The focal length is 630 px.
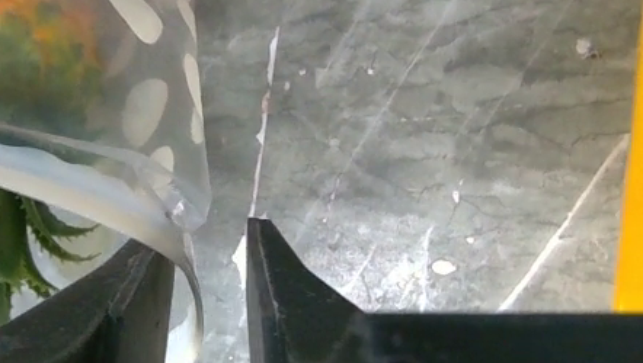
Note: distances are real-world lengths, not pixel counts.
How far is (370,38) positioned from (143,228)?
154 millimetres

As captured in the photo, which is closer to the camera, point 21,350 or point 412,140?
point 21,350

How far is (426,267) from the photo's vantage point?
0.259m

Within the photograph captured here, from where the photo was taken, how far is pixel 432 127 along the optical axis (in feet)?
0.822

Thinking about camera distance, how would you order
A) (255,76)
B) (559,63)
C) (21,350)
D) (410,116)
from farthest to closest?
(255,76)
(410,116)
(559,63)
(21,350)

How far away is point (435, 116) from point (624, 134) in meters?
0.063

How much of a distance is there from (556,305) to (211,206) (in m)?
0.146

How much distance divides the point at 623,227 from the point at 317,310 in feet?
0.385

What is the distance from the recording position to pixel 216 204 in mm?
289

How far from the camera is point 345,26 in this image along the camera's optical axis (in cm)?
25.7

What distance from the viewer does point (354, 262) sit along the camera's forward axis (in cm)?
27.0

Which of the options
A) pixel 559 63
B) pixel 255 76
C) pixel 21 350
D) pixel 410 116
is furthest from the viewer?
pixel 255 76

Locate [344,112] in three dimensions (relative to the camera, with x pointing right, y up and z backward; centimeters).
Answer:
(0.8, 2.9, -26.2)

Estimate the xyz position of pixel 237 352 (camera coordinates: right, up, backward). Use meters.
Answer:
(-0.040, -0.080, -0.296)

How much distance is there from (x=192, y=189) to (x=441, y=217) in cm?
10.9

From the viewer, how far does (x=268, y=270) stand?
0.106 meters

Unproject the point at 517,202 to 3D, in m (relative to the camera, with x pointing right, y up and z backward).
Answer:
(0.071, -0.007, -0.244)

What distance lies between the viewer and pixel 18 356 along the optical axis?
0.215ft

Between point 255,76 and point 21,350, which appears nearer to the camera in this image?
point 21,350

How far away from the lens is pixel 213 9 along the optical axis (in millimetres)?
276

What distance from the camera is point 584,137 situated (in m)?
0.234

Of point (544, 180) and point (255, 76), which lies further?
point (255, 76)

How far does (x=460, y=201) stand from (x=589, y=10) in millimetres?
80
